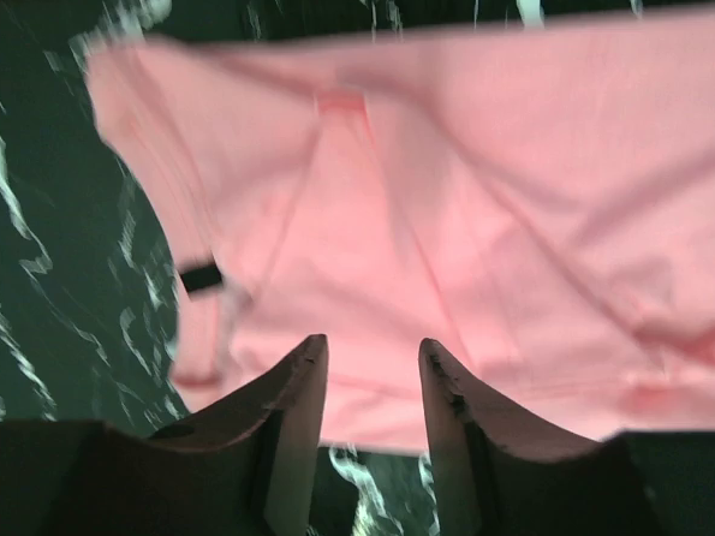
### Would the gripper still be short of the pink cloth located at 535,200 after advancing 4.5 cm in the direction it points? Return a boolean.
True

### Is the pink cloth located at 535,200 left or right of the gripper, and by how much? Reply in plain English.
The off-center distance of the pink cloth located at 535,200 from the gripper centerline is 2.7 in right.

